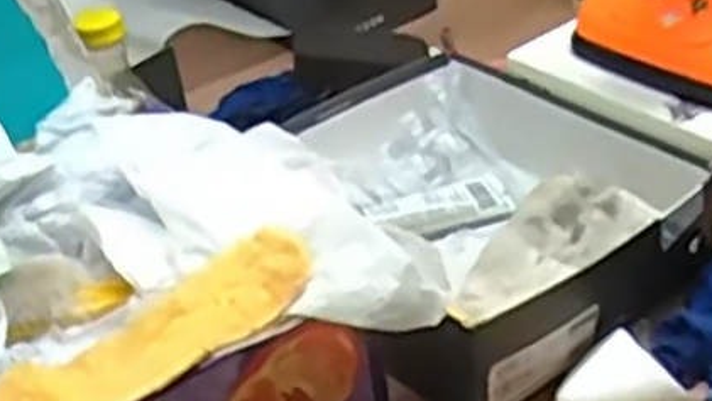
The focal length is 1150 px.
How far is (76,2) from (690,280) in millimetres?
593

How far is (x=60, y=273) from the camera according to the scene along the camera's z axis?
28.75 inches

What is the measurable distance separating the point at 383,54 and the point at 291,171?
333mm

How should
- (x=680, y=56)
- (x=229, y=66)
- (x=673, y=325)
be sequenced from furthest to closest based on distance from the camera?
(x=229, y=66), (x=680, y=56), (x=673, y=325)

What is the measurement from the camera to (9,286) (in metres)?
0.72

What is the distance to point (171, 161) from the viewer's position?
2.474ft

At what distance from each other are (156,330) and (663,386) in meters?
0.34

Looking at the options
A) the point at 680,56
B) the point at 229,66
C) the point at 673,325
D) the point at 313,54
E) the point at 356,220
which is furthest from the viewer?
the point at 229,66

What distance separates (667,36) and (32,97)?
0.48m

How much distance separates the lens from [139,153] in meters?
0.76

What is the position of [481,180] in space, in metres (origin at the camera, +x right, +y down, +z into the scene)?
(0.108, -0.018, 0.990)

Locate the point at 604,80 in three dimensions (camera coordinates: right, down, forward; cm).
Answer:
(19.9, -9.6, 91.6)

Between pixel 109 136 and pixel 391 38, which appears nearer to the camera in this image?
pixel 109 136

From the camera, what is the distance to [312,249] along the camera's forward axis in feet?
2.30

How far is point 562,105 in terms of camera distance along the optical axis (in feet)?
3.08

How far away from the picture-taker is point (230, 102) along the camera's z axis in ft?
3.60

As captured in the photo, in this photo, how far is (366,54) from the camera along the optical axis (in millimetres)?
1056

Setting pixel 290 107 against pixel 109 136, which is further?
pixel 290 107

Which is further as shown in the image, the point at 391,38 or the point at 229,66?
the point at 229,66

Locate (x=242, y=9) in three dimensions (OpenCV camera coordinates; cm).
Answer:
(-12.6, -21.3, 129.5)

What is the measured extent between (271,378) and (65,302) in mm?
139

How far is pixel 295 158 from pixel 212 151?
0.178 feet

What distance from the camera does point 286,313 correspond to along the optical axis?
68.4 cm
